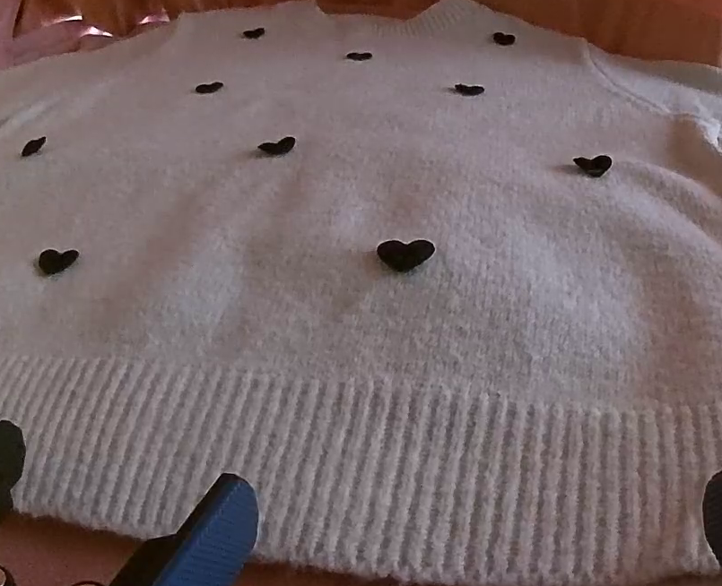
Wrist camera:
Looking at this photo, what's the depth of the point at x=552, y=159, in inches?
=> 10.5 in
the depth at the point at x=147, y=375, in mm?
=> 167 mm
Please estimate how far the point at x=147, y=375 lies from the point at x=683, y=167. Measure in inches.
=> 10.8 in
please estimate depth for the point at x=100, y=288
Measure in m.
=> 0.202 m
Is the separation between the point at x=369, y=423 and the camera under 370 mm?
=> yes
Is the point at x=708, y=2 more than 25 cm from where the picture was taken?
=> yes
